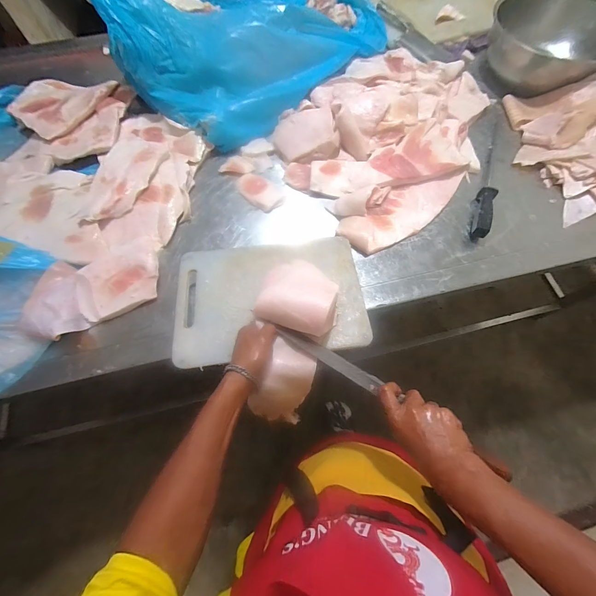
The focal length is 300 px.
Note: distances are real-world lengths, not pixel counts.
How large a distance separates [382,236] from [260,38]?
1.643ft

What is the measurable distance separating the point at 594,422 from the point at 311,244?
145.1cm

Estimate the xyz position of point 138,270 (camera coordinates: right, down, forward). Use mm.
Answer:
(-298, -52, 556)

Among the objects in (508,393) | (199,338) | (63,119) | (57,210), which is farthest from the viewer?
(508,393)

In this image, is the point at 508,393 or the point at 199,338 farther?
the point at 508,393

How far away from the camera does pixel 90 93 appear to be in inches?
28.98

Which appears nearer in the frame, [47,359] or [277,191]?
[47,359]

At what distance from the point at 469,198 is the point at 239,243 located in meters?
0.520

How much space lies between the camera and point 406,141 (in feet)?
2.210

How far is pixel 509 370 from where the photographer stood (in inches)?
50.39

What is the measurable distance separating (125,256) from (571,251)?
87.8 cm

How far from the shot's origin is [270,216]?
65.0 cm

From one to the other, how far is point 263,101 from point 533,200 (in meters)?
0.653

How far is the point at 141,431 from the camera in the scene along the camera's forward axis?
4.143ft

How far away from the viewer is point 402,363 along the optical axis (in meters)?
1.325

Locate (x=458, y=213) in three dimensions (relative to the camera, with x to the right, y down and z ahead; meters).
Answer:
(0.352, -0.184, 0.652)

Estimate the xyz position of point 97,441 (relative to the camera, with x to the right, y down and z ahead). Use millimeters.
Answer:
(-791, 564, 1173)

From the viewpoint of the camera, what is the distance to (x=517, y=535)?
0.925 ft

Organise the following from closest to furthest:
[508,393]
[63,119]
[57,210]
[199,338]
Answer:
[199,338]
[57,210]
[63,119]
[508,393]

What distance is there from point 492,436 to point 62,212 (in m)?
1.589

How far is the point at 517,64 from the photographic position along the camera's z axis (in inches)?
29.81

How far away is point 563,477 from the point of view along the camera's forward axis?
113.9 cm

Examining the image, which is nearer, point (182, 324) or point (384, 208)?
point (182, 324)
